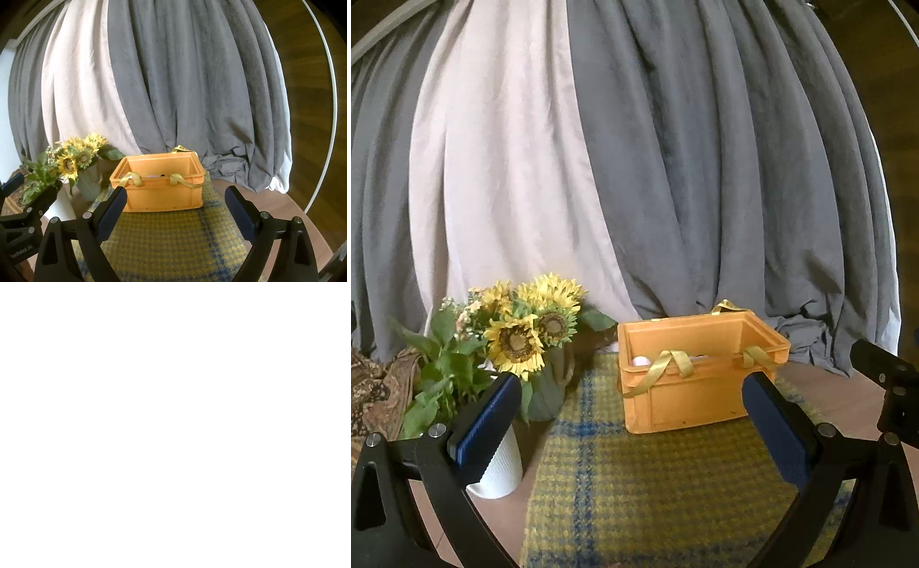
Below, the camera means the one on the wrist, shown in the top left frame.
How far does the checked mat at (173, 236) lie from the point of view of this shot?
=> ~32.2 cm.
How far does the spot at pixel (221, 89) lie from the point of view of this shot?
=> ~44.0 cm.
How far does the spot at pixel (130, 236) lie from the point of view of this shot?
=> ~31.8 cm.
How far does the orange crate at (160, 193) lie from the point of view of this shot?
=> ~39.9 cm.
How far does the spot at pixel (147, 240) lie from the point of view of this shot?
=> ~30.6 cm.
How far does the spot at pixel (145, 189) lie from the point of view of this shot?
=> ~39.0 cm.
